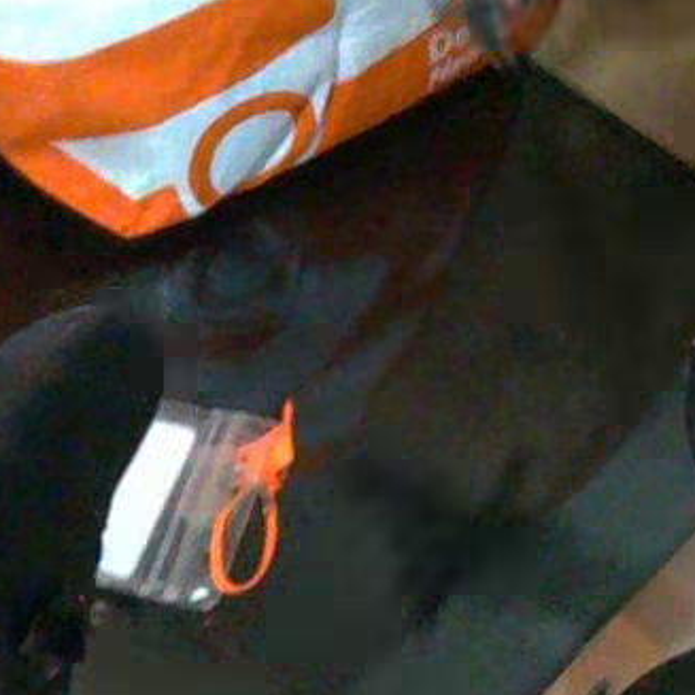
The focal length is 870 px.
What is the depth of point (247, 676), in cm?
23.0
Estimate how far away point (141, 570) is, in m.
0.233
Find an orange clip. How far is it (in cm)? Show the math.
Position in the image: (264, 460)
Edge pixels: (233, 593), (264, 435)
Size in pixels = sqrt((264 - 233)^2 + (593 - 435)^2) = 161 px
True size: about 4.7 cm
Depth = focal length * true size / size in pixels = 870 * 4.7 / 161 = 25.4 cm
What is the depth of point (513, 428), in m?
0.291
